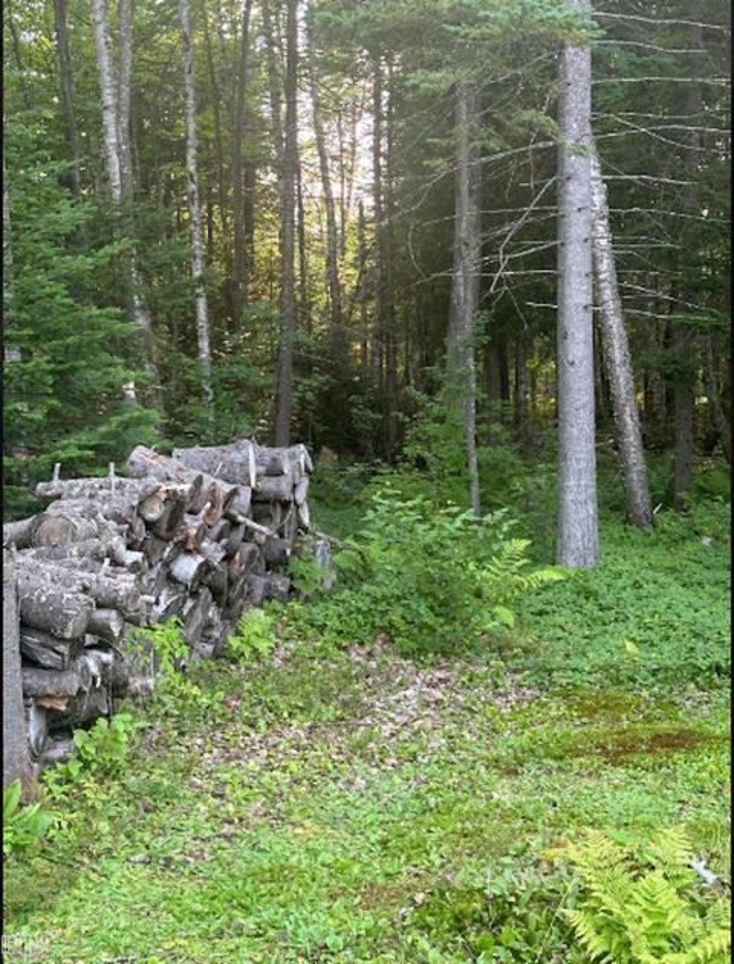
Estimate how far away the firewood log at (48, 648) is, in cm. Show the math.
Endpoints: (20, 635), (77, 653)
Actual size ~ 36.0 cm
Size in pixels = sqrt((77 - 20)**2 + (653 - 635)**2) = 60 px
Focal length ~ 900 px
Depth = focal length * actual size / size in pixels = 900 * 36.0 / 60 = 540.0 cm
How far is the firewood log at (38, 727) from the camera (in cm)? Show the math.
Endpoints: (33, 703), (35, 759)
Actual size ~ 33.8 cm
Size in pixels = sqrt((35 - 33)**2 + (759 - 703)**2) = 56 px
Depth = focal length * actual size / size in pixels = 900 * 33.8 / 56 = 543.2 cm
